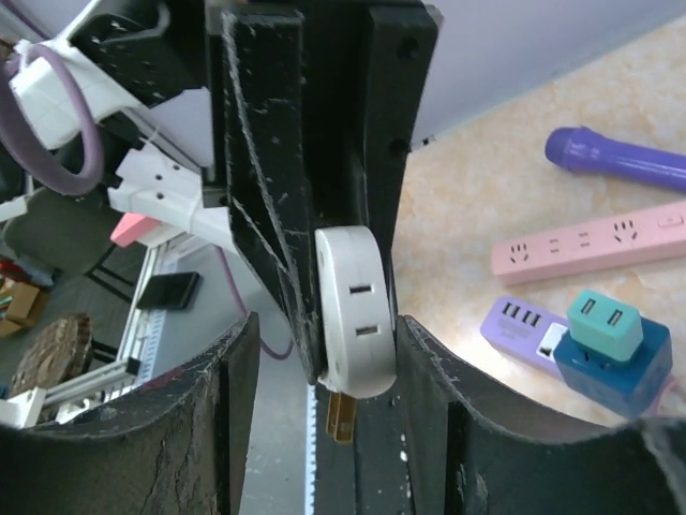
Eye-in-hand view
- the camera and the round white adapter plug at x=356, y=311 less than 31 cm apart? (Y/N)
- Y
